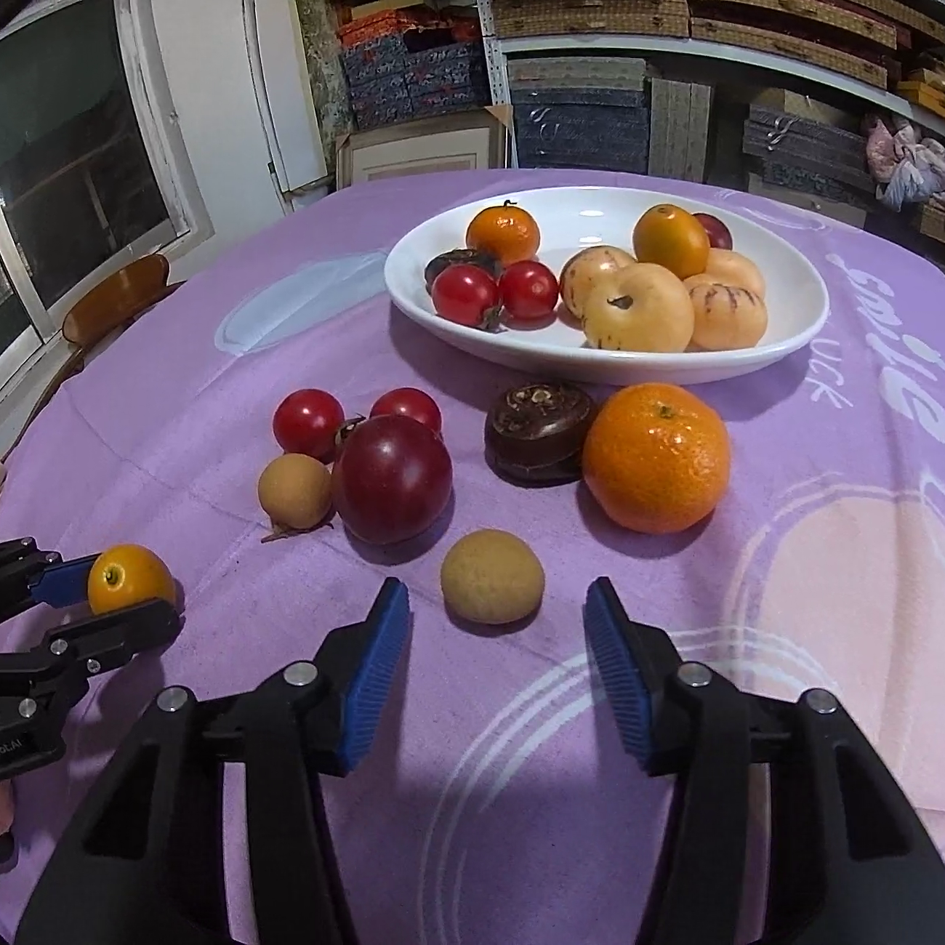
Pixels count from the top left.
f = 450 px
Should the camera pan right to bring the tangerine at pixel 657,454 to the centre of the shot?
A. no
B. yes
B
Which way, left or right in the camera view, would the tangerine at pixel 657,454 need to slide to close the horizontal gap with the small tan fruit at pixel 492,576?
A. left
B. right
A
